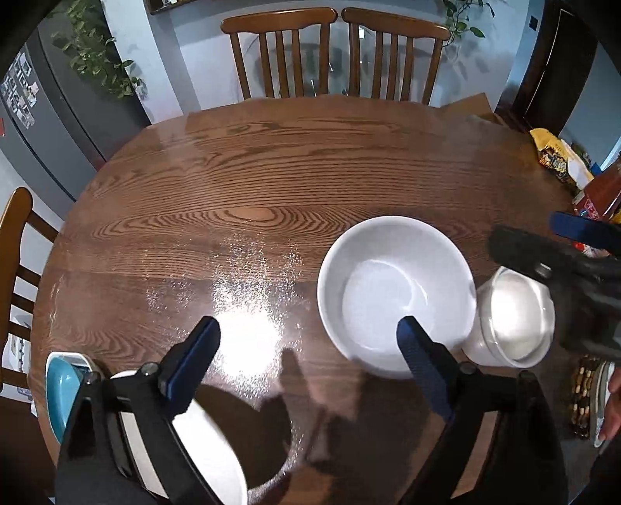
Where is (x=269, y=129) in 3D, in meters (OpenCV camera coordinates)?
(-0.062, -0.181, 0.311)

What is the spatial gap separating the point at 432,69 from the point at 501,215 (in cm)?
88.6

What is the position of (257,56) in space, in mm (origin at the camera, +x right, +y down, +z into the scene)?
(-246, -902, 791)

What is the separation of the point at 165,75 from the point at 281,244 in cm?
118.2

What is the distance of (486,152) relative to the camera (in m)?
0.287

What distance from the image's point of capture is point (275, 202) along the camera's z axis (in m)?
0.247

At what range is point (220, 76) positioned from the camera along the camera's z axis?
3.038ft

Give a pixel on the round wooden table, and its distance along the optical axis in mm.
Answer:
[272,175], 266 mm

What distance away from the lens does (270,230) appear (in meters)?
0.232

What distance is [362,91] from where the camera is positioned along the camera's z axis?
0.876m

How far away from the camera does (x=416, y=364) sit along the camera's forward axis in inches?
3.45

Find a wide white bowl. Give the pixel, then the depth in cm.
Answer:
(396, 291), 19.5 cm

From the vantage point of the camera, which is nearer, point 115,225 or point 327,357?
point 327,357

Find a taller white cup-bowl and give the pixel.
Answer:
(512,315)

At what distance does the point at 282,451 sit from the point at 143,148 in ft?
1.621

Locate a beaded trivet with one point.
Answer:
[582, 392]

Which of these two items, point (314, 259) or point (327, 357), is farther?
point (314, 259)

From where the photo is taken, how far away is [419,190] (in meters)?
0.249

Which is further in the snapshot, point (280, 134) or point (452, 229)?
point (280, 134)

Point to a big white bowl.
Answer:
[210,451]

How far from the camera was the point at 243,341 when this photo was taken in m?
0.186

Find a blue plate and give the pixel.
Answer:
[62,389]

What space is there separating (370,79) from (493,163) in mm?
825
